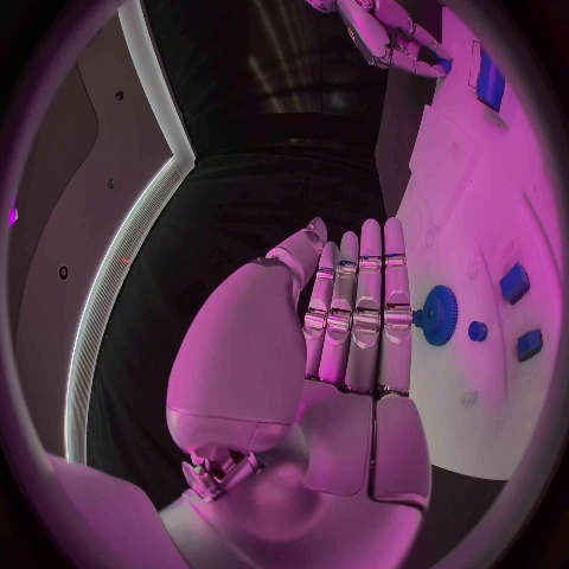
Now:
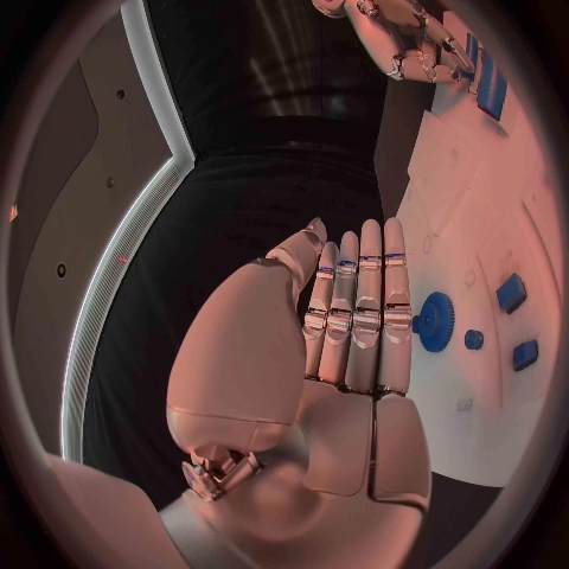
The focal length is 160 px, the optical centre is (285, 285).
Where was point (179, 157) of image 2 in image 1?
[179, 156]
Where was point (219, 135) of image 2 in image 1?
[220, 134]
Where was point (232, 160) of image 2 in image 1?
[233, 158]
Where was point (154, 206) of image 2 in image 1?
[155, 206]
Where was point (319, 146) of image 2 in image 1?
[320, 142]
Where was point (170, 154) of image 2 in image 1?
[170, 154]
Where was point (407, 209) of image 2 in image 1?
[409, 203]
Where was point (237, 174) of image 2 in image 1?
[238, 172]
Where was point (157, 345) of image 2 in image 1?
[159, 344]
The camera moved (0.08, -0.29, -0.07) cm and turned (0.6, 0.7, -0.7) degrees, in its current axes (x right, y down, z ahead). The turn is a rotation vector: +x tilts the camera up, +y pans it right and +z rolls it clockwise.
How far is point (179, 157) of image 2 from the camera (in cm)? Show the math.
In image 1: (179, 156)
Lens distortion: too large to triangulate
Estimated depth ≈ 113.7 cm
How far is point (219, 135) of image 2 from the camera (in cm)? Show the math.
In image 1: (220, 134)
Lens distortion: too large to triangulate
Estimated depth ≈ 114.4 cm
